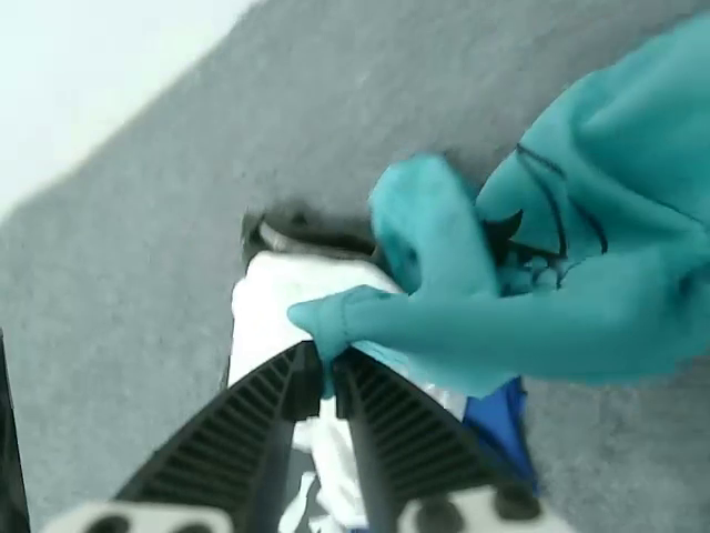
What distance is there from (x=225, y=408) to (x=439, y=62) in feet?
0.966

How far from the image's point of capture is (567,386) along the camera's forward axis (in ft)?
0.885

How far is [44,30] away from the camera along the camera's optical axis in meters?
0.377

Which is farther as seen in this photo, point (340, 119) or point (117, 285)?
point (117, 285)

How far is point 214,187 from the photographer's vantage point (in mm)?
404

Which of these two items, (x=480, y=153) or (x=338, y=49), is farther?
(x=338, y=49)

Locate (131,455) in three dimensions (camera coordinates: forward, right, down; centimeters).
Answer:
(40.1, -17.7, 15.0)

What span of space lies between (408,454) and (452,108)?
0.275m

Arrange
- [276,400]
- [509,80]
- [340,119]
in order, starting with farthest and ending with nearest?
[340,119] > [509,80] > [276,400]

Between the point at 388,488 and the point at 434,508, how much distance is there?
0.038 ft

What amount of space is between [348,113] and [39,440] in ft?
1.303

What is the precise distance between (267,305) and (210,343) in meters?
0.133

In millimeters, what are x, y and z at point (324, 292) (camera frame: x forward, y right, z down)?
(255, -15, 13)

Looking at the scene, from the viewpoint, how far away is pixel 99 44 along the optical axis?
403 mm

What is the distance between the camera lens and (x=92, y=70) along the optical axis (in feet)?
1.379

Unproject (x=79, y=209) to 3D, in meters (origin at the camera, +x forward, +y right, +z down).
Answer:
(0.476, -0.259, -0.055)

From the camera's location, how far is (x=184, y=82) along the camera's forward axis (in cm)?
43.9

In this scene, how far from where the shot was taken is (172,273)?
16.15 inches

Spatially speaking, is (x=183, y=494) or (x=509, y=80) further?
(x=509, y=80)

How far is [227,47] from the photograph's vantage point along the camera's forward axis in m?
0.422

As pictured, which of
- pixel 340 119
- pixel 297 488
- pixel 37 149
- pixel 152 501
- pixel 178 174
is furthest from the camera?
pixel 37 149

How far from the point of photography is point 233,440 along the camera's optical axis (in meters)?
0.094

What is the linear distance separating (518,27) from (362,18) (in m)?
0.114
